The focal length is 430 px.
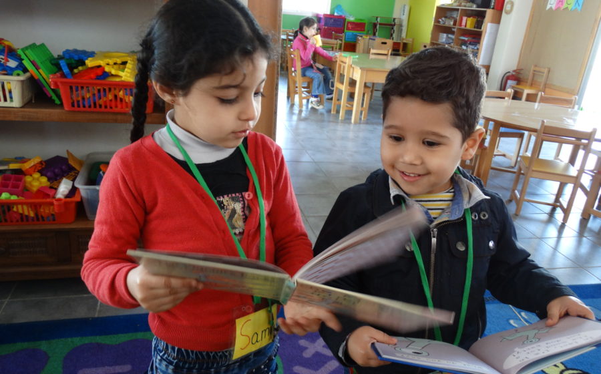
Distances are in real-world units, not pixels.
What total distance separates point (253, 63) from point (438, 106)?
0.37 metres

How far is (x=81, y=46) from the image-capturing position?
1.95 meters

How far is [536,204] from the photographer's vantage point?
3602mm

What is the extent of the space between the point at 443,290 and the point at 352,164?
3344 millimetres

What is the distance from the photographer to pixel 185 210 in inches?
32.4

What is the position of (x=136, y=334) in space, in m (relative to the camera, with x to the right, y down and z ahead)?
(-0.67, 0.60, 1.74)

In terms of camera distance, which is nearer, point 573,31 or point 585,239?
point 585,239

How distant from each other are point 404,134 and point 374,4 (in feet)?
37.7

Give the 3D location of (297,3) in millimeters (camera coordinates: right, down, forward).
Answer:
(-78, -4745, 11117)

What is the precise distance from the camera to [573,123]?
3.44 meters

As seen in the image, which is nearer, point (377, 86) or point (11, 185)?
point (11, 185)

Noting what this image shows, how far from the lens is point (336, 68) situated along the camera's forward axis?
6.66 metres

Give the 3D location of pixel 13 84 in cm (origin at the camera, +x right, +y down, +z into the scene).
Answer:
(-108, -39, 161)

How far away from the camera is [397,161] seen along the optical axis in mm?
876

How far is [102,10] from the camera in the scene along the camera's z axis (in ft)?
6.24

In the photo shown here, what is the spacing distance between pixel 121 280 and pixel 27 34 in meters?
1.68

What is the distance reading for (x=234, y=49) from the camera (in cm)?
77

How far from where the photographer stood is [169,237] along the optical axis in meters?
0.83

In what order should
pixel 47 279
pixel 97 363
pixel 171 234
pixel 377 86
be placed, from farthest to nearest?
1. pixel 377 86
2. pixel 47 279
3. pixel 97 363
4. pixel 171 234

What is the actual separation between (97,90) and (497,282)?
154 centimetres

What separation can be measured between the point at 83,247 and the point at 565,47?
280 inches

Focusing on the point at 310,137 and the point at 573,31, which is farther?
the point at 573,31

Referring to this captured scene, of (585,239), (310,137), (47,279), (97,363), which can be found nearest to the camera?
(97,363)
